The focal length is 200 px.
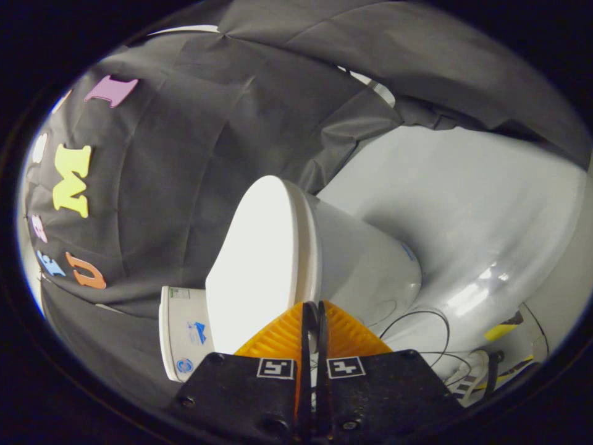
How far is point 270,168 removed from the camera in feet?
3.282

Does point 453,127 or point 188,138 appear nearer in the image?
point 453,127

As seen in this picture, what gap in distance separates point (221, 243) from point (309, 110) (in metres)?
0.931

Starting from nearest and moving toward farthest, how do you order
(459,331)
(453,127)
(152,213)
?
(459,331) → (453,127) → (152,213)

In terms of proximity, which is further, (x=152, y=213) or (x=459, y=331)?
(x=152, y=213)

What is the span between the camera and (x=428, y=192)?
53.1 cm

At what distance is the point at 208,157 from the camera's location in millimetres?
823

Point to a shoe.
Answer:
(470, 374)

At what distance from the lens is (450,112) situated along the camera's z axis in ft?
1.235

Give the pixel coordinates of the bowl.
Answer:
(365,266)

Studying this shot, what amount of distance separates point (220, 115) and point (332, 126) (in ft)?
1.721

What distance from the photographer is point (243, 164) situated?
933 millimetres

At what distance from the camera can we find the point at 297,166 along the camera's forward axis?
1.039 m

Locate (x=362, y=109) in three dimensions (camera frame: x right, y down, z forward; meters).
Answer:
(0.270, -0.563, 0.686)

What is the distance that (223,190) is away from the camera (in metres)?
0.956

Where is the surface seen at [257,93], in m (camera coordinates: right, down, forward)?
(-0.186, -0.635, 0.665)

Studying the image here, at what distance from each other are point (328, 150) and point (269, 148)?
0.300 metres

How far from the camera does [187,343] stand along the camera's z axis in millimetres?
370

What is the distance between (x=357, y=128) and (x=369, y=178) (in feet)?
0.936
